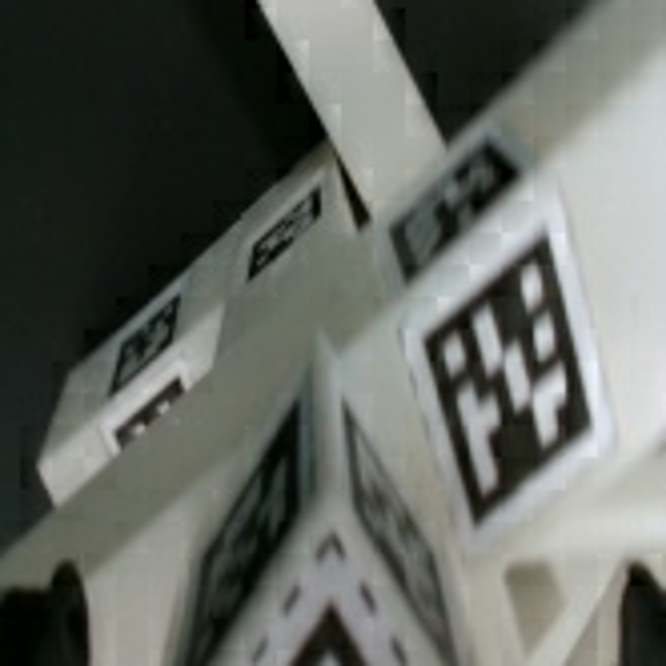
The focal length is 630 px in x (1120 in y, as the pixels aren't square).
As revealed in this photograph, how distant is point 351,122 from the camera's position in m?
0.158

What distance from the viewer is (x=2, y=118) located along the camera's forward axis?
0.185 m

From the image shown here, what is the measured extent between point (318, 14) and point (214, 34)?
0.044m

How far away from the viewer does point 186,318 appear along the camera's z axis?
177 mm

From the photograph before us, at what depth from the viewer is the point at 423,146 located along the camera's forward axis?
0.161 meters

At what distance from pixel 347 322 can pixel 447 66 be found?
3.88 inches

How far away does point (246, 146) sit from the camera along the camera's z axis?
19.0 cm

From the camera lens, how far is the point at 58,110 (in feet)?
0.607

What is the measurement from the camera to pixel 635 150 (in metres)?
0.097

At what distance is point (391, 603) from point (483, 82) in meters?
0.138

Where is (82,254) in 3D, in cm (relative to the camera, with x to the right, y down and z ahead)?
(-7.8, -1.4, 19.4)

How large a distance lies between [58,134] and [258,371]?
0.106 meters

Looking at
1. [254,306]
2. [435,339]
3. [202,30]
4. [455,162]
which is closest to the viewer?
[435,339]

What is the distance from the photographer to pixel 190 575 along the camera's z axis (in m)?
0.097

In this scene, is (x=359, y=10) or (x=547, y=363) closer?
(x=547, y=363)

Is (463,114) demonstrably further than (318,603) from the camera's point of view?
Yes

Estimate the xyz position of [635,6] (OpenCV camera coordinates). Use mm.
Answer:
(52, -32, 110)

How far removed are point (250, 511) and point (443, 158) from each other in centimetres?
6.0

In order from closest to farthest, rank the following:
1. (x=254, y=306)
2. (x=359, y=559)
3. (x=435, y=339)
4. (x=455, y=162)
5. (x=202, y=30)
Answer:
(x=359, y=559), (x=435, y=339), (x=455, y=162), (x=254, y=306), (x=202, y=30)

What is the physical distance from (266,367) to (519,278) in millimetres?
45

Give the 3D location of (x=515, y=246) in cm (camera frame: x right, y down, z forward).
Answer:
(2.8, -0.8, 9.9)

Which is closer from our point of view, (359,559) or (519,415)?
(359,559)

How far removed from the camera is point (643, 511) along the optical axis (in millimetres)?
118
